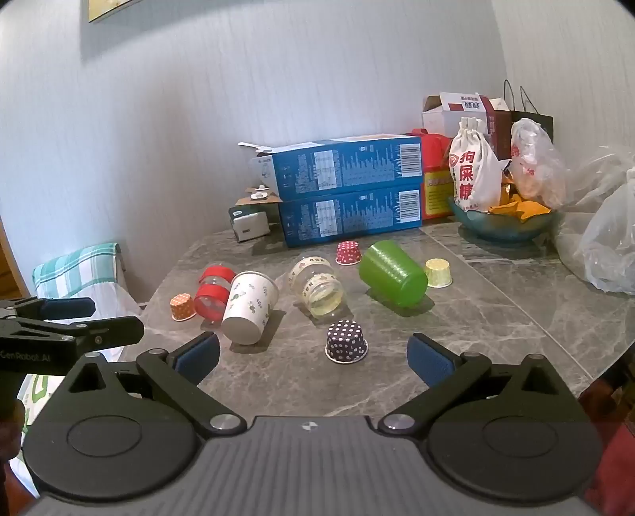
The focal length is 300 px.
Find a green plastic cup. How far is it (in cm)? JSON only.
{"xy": [387, 269], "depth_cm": 37.0}
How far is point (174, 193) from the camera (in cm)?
79.3
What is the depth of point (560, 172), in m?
0.382
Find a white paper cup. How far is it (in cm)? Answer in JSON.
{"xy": [254, 293], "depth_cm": 37.4}
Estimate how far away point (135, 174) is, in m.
0.749
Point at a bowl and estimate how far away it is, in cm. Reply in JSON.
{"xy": [495, 228], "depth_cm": 46.3}
